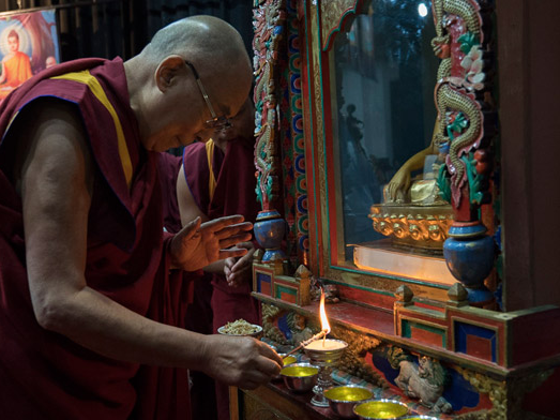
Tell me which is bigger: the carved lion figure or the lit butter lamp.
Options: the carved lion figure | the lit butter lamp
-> the lit butter lamp
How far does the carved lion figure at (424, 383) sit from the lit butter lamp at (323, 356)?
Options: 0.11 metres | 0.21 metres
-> 0.21 metres
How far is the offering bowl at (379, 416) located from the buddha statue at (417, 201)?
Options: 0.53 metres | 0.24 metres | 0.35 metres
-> 0.53 metres
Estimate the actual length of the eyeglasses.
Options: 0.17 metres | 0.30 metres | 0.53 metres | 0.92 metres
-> 0.17 metres
